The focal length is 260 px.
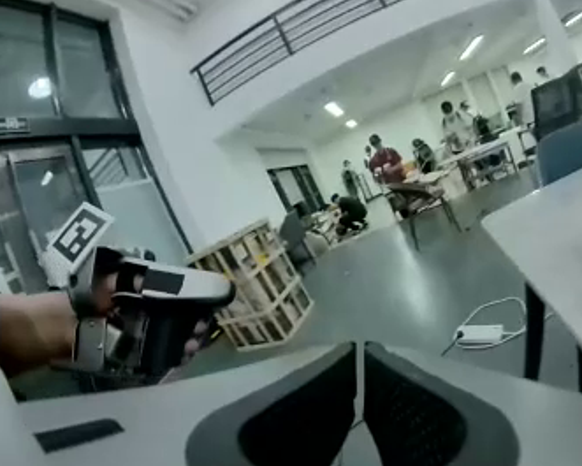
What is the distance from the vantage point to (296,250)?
394.3 cm

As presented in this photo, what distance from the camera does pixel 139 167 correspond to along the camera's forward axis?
321.2 cm

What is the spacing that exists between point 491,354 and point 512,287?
0.485 metres

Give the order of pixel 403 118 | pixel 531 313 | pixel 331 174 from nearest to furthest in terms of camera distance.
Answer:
pixel 531 313 < pixel 403 118 < pixel 331 174

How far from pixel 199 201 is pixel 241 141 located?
187.6 cm

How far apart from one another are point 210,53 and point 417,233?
4185 millimetres

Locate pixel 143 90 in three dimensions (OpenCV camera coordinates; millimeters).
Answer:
(-1916, -1700, 3013)

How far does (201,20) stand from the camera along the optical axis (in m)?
3.759

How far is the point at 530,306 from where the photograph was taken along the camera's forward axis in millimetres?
412

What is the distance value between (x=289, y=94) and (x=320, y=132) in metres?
1.939

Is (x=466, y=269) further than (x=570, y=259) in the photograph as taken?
Yes

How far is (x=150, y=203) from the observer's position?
3.146m

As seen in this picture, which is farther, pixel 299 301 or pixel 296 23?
pixel 296 23

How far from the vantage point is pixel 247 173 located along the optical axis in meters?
4.598

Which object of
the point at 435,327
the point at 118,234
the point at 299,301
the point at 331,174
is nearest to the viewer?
the point at 435,327

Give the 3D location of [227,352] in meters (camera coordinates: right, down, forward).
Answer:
(-0.580, 1.036, 2.295)

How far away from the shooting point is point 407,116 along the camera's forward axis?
15.240ft

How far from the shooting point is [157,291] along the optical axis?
0.227 meters

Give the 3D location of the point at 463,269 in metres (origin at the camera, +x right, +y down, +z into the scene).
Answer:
(1.142, 0.270, 1.531)

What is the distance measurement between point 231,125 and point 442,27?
3.513 metres

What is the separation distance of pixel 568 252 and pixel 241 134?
5.117m

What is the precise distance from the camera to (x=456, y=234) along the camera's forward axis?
209.0 centimetres

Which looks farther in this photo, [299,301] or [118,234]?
[118,234]
